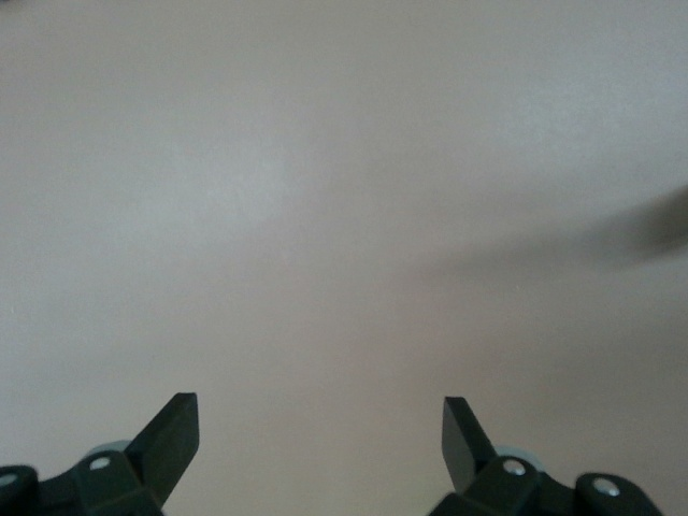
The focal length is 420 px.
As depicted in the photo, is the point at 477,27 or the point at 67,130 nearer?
the point at 477,27

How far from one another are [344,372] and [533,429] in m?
0.30

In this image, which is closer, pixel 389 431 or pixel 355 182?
pixel 355 182

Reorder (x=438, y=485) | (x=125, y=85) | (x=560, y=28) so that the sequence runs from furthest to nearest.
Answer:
(x=438, y=485)
(x=125, y=85)
(x=560, y=28)

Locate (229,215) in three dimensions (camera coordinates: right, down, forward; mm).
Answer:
(-170, -68, 601)

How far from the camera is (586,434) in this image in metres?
0.62

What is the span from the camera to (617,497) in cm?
9.1

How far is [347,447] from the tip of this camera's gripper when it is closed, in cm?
53.6

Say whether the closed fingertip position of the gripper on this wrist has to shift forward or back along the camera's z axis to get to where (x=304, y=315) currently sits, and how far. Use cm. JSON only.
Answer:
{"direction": "forward", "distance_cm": 45.5}

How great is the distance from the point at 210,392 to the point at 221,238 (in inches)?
9.62

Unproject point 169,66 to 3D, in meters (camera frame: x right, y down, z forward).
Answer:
(-0.246, -0.272, 0.572)

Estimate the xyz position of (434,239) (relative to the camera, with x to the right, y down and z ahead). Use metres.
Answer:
(0.124, -0.033, 0.591)

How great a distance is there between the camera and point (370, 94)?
1.850ft

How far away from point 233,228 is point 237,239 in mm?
16

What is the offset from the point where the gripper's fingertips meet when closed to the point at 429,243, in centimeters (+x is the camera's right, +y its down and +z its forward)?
(12.7, -8.9, 42.8)

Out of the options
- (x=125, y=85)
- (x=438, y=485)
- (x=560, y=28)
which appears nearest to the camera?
(x=560, y=28)

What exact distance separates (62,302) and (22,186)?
18.1 cm

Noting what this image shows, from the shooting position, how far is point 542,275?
1.938ft

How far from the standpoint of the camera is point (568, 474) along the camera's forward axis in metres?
0.64

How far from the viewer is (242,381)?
64.1 centimetres

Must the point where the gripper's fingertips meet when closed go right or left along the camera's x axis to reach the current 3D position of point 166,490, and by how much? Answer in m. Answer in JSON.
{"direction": "left", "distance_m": 0.044}

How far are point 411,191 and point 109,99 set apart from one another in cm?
44.6

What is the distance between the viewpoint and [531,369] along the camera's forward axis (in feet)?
2.01

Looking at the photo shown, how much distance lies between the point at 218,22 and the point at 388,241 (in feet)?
1.24

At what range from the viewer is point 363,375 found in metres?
0.63

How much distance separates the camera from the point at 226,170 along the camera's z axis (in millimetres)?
591
